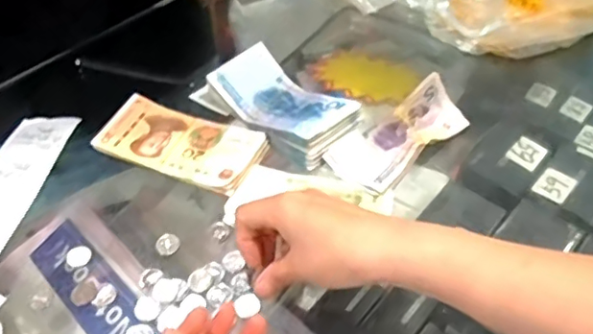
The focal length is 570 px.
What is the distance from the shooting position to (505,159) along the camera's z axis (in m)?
0.563

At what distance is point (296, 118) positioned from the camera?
51.2 centimetres

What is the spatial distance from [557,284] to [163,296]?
261 mm

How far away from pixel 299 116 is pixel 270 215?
0.152 m

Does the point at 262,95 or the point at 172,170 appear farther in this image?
the point at 262,95

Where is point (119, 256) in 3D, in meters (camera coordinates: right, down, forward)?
(-0.188, 0.095, 0.604)

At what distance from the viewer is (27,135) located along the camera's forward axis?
0.527 meters

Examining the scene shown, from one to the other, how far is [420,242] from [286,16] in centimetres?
136.8

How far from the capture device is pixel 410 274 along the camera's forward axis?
0.342 metres

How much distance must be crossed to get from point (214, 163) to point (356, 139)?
12.7 cm

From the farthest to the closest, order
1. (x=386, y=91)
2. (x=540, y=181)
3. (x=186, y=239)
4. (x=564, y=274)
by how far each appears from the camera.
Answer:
(x=386, y=91) > (x=186, y=239) > (x=540, y=181) > (x=564, y=274)

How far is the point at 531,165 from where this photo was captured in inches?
22.16

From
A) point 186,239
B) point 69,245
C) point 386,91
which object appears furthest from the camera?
point 386,91

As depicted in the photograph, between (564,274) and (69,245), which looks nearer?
(564,274)

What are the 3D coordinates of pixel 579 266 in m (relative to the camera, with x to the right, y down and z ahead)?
(0.164, 0.058, 0.331)

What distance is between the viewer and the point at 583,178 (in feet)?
1.807

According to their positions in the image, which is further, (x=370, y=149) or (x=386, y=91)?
(x=386, y=91)

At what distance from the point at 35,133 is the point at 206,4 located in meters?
1.329

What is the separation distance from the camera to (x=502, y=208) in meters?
0.539

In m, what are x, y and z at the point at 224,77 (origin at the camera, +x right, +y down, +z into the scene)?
(-0.069, -0.086, 0.545)

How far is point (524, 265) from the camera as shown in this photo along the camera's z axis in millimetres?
331

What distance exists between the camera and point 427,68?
0.914 metres
